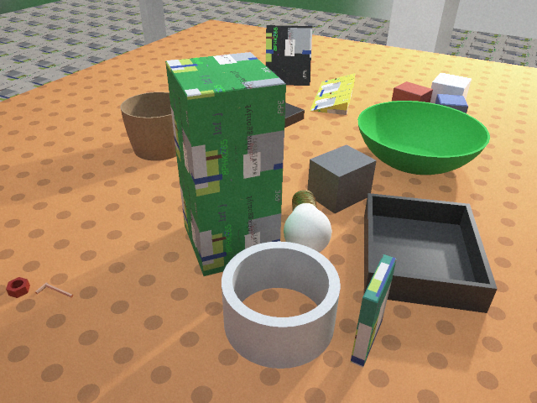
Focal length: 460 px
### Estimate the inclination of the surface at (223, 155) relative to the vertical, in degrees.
About 0 degrees

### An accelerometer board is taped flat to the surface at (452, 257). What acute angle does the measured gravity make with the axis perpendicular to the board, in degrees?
About 0 degrees

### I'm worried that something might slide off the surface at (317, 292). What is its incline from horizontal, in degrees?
About 90 degrees

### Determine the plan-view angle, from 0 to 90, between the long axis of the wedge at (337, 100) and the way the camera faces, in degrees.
About 13 degrees

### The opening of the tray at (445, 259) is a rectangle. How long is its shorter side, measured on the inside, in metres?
About 0.096 m

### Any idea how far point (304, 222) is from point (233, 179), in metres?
About 0.088 m

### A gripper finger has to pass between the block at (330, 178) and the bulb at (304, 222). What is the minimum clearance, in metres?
About 0.023 m

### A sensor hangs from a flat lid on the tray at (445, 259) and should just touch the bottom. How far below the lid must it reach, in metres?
About 0.025 m

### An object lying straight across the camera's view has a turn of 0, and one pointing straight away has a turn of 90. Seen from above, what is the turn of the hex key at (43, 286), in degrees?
About 25 degrees

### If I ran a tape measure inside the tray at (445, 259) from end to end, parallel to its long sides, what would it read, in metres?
About 0.115 m

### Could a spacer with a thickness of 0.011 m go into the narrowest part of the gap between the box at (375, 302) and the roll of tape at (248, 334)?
Yes

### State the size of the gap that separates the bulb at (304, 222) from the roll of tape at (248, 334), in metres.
About 0.026 m

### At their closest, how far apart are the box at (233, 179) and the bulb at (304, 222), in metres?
About 0.006 m

